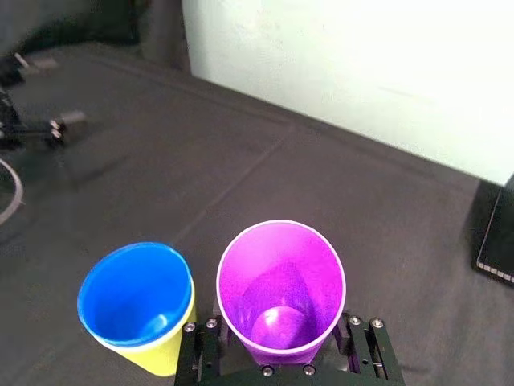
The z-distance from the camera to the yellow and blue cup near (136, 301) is 22.6 centimetres.
